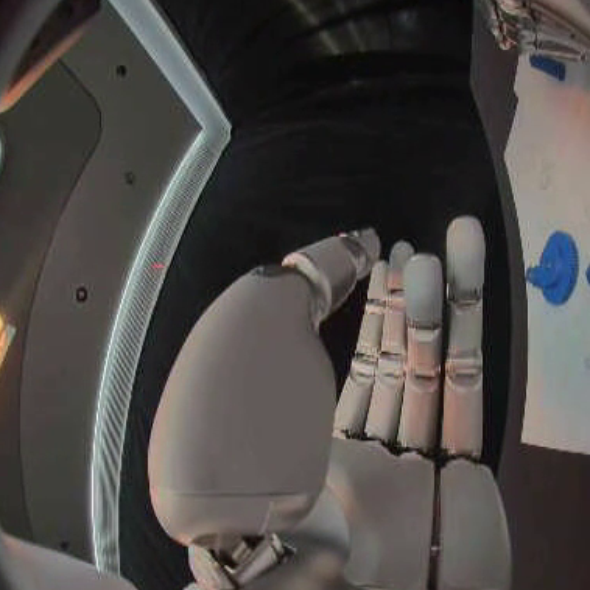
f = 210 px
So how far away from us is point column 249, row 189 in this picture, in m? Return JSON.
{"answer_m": 1.074}
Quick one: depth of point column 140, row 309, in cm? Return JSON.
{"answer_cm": 120.2}
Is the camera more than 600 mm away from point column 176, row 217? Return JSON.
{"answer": true}
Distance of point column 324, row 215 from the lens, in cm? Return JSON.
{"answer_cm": 75.7}
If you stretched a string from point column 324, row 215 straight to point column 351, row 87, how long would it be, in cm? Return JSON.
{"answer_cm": 77.3}
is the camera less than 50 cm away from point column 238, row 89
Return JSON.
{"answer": false}
